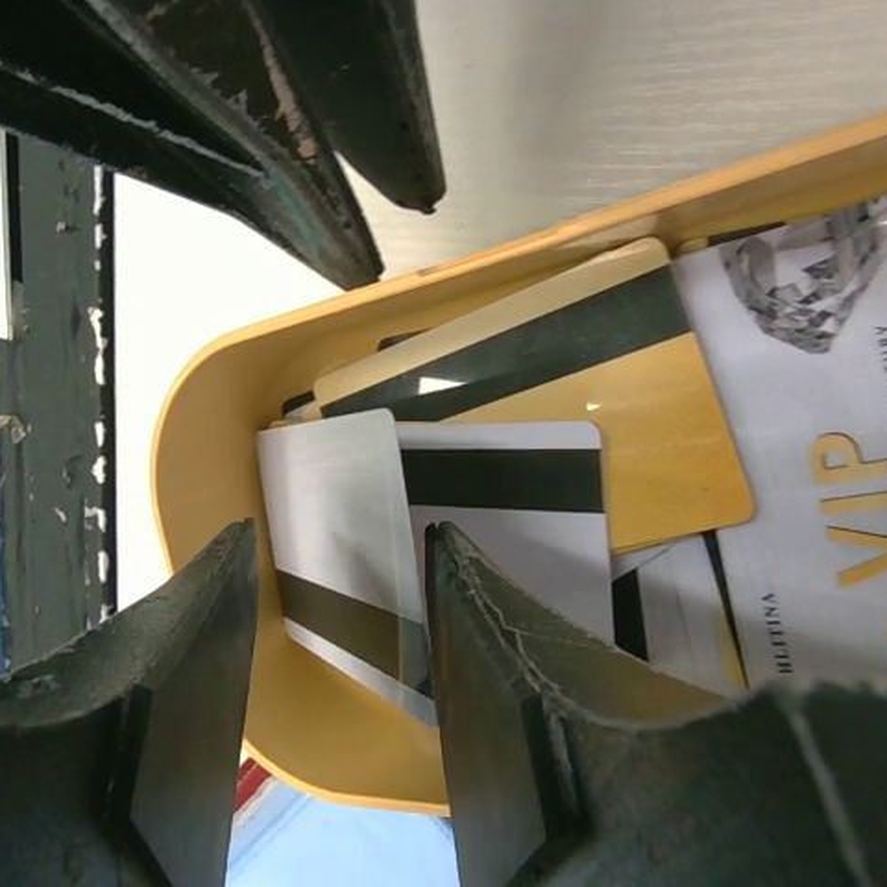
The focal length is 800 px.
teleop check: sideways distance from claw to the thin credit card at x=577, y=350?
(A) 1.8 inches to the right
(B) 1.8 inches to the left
A
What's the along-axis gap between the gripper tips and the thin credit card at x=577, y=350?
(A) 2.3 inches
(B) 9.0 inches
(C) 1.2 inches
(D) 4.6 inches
C
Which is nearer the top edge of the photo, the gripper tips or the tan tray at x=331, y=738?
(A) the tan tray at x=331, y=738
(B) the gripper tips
B
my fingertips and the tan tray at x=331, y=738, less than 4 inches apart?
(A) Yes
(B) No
A
